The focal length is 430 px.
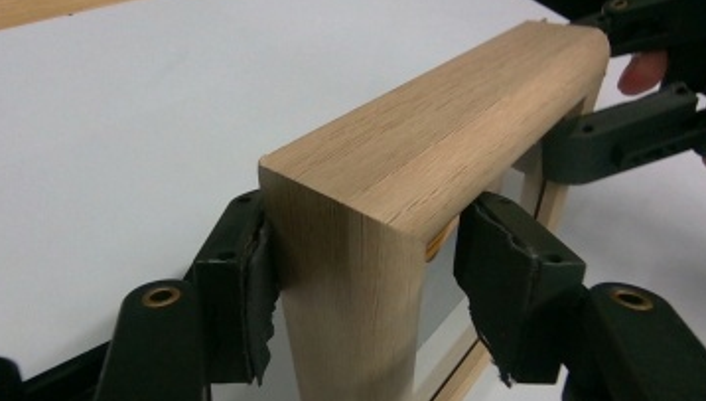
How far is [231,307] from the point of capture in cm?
7.0

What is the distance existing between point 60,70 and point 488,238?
26.0 cm

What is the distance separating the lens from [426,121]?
0.088 metres

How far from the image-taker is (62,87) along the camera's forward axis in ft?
0.747

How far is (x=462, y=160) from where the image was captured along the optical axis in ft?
0.268

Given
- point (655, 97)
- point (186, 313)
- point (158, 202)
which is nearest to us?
point (186, 313)

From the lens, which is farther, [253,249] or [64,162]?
[64,162]

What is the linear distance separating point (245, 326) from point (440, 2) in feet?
1.369

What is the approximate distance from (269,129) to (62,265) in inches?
4.98

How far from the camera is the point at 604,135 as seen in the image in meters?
0.130

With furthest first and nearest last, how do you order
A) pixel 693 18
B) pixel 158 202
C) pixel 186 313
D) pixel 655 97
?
pixel 158 202, pixel 693 18, pixel 655 97, pixel 186 313

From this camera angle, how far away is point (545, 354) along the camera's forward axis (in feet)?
0.229

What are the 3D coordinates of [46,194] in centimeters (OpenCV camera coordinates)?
(-13.9, -0.3, 18.6)

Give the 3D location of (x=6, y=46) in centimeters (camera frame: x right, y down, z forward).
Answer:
(-20.0, -8.9, 23.7)

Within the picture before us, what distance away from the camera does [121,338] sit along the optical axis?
5.7cm

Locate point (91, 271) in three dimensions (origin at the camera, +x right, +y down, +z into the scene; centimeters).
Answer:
(-10.8, 2.9, 16.9)

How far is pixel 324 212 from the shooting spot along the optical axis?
0.070m

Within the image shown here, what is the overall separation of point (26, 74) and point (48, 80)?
0.040 ft

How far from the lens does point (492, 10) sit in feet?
1.426

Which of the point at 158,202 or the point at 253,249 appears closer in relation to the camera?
the point at 253,249

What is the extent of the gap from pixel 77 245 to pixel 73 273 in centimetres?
1.3

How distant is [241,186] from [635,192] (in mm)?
262

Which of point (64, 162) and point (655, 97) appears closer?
point (655, 97)
